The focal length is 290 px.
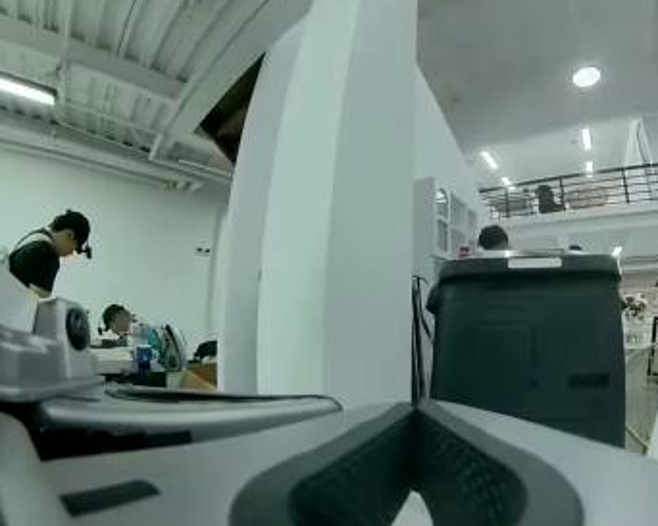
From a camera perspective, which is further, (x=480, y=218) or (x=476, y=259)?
(x=480, y=218)

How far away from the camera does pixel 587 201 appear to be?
395.1cm

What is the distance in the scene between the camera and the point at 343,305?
1.556 feet

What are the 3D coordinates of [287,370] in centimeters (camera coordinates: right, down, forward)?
(-7.5, 18.0, 49.0)

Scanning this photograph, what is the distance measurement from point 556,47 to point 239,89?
15.612 feet

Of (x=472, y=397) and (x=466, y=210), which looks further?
(x=466, y=210)

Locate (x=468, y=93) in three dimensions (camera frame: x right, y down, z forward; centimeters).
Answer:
(251.0, -335.5, 469.3)

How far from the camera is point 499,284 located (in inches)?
25.19

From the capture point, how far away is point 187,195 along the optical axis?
3.881 metres

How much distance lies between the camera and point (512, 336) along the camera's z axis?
0.601 m

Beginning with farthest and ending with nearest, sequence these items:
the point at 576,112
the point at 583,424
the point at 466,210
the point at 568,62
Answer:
the point at 576,112, the point at 568,62, the point at 466,210, the point at 583,424

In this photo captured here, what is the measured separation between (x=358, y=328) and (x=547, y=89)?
19.620 feet

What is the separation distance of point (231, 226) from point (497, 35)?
16.237 feet

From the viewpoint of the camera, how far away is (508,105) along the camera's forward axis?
4465mm

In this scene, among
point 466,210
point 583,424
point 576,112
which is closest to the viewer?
point 583,424

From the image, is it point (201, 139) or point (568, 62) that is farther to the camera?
point (568, 62)

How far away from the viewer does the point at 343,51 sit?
0.517 metres

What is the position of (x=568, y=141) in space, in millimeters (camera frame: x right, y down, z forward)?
(4583, -2518, 4195)

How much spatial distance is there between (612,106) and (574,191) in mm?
1850

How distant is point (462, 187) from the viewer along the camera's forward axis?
2683mm

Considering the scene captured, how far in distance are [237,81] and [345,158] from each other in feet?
6.986

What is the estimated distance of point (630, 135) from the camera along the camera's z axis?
3301 millimetres

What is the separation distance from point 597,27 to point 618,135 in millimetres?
2290
